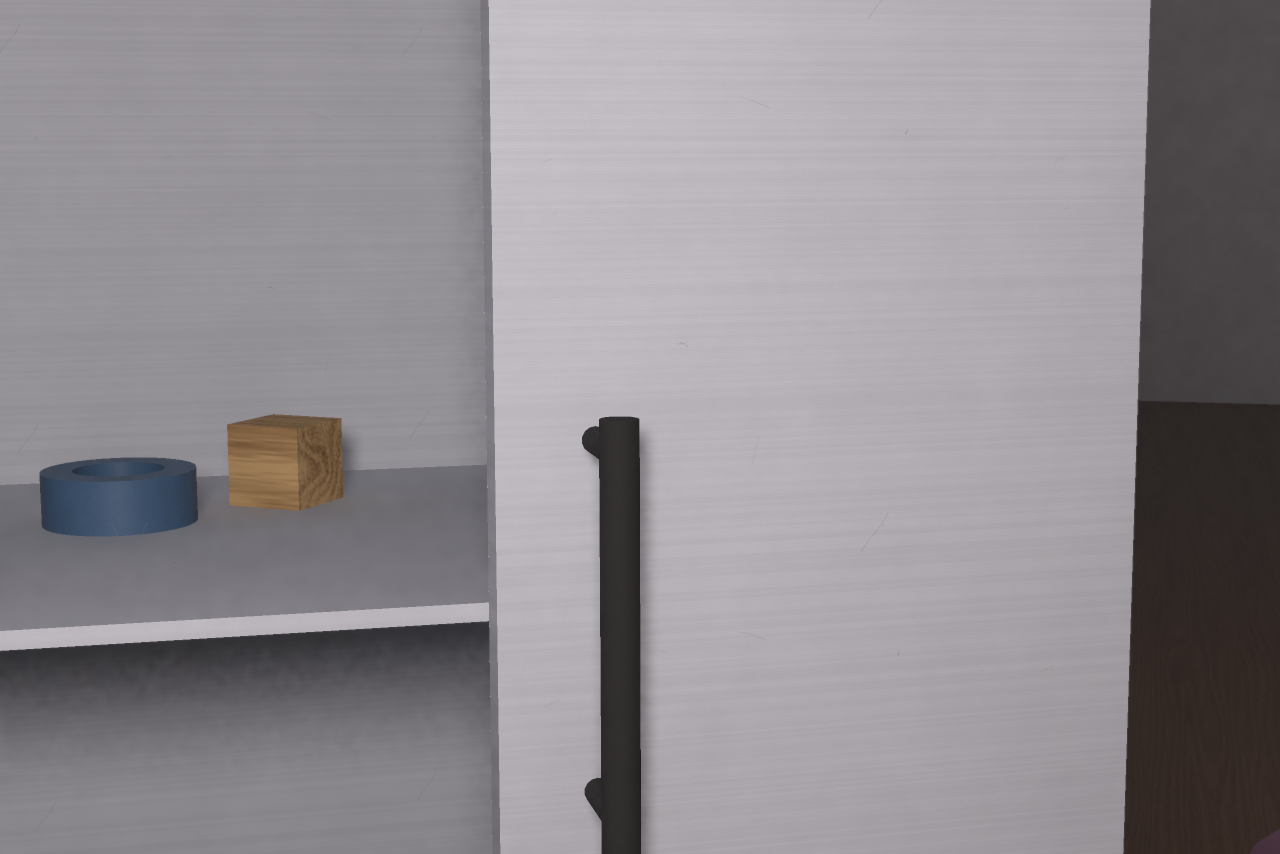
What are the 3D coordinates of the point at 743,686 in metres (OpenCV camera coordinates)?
(0.031, 0.077, 0.589)

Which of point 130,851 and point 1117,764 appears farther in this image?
point 130,851

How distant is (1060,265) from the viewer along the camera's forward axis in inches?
23.41

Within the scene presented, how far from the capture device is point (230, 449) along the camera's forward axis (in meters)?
0.74

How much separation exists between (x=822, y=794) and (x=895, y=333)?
0.14 meters

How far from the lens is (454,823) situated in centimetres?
85.1

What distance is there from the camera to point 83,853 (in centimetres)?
81.5

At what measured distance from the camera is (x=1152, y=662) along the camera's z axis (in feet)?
5.53

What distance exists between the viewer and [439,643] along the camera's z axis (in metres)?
0.84

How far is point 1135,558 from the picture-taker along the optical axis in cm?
210.9

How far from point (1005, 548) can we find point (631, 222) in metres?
0.15

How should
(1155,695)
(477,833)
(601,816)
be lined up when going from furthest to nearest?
(1155,695) → (477,833) → (601,816)

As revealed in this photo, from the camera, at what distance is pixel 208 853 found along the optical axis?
2.715ft

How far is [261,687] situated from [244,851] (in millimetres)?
70

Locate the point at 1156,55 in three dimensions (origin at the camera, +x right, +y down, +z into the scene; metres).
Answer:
(0.862, -0.620, 3.319)

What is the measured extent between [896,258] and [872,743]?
14.6cm

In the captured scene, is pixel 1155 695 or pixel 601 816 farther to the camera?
pixel 1155 695
